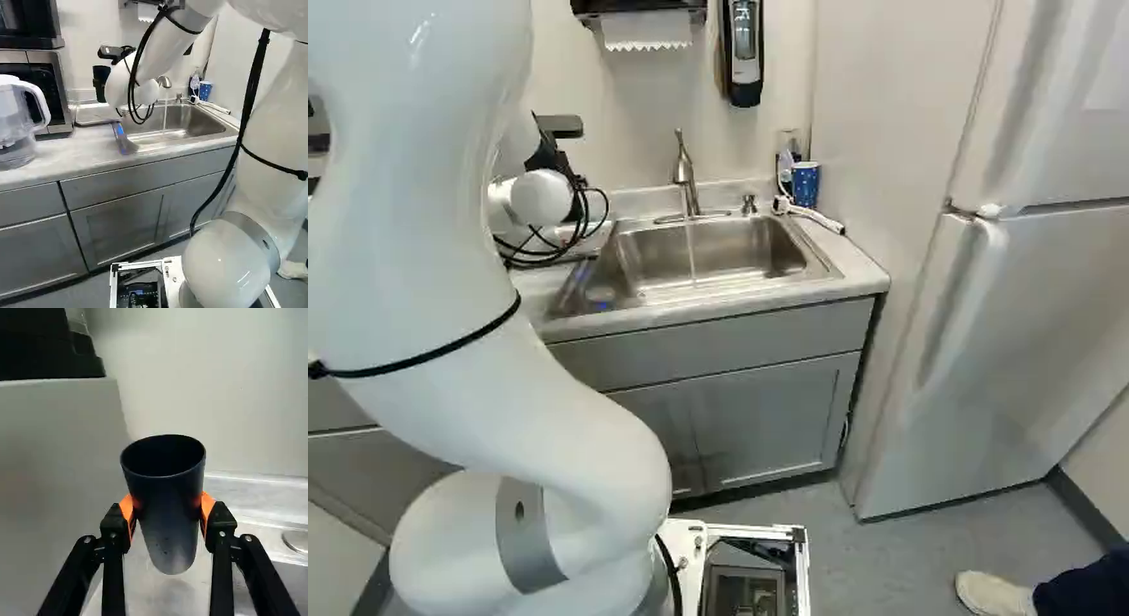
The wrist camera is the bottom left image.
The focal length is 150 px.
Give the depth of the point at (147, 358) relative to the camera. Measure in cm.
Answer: 34.7 centimeters
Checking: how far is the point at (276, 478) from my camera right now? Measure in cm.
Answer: 33.9 centimeters
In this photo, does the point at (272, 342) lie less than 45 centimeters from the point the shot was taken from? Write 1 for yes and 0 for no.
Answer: 1
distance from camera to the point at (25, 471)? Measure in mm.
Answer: 183 millimeters
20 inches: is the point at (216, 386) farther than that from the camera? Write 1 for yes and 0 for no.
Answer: 0
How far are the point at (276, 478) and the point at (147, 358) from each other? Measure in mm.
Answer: 403 millimeters
